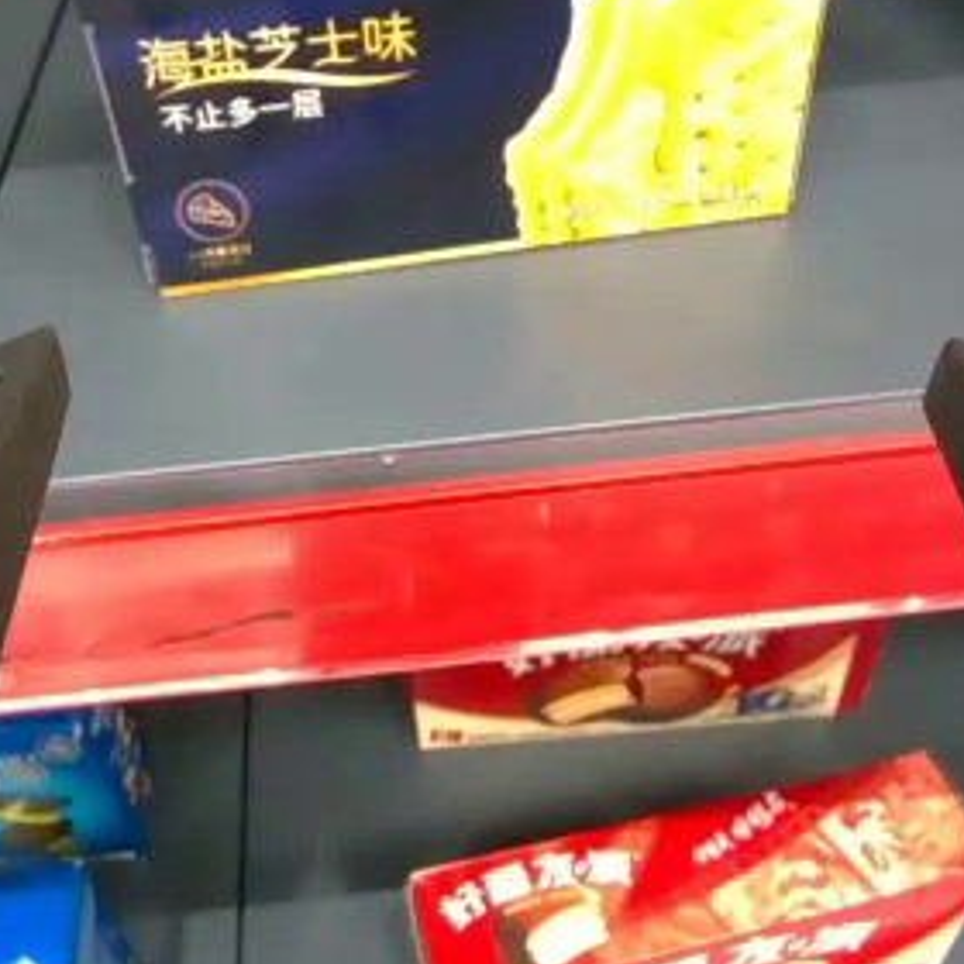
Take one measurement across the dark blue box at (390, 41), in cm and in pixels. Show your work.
Actual size ≈ 17.1 cm
Edge pixels: (91, 41), (821, 41)
Apparent size = 821 - 91 = 730 px
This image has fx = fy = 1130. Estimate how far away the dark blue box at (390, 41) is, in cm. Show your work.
Depth = focal length · actual size / apparent size = 1130 · 17.1 / 730 = 26.5 cm
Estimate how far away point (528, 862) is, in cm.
49.3
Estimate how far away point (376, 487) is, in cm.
24.1
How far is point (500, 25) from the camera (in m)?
0.261
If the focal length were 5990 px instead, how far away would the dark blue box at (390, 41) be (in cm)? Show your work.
Depth = focal length · actual size / apparent size = 5990 · 17.1 / 730 = 140.3 cm
